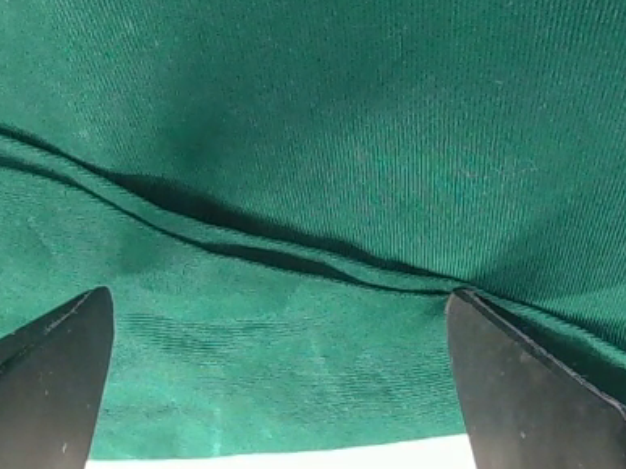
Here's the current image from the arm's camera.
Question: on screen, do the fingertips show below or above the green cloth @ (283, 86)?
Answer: below

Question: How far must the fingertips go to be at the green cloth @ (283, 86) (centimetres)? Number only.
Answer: 5.7

